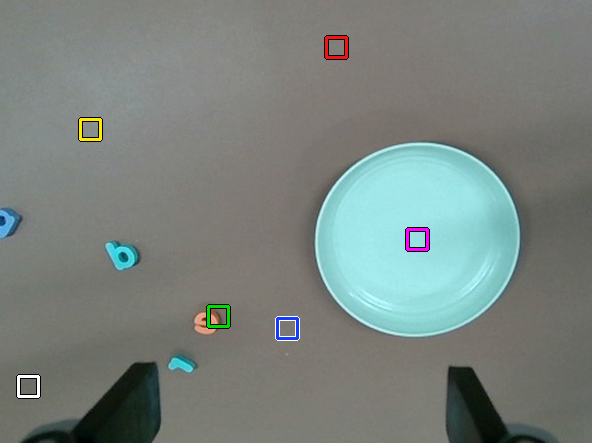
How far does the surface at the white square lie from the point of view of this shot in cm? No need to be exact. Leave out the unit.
60
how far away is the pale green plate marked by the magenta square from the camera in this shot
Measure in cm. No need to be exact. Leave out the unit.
49
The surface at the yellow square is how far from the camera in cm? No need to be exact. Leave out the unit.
51
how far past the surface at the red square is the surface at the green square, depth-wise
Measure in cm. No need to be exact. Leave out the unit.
9
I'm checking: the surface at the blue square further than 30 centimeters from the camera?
Yes.
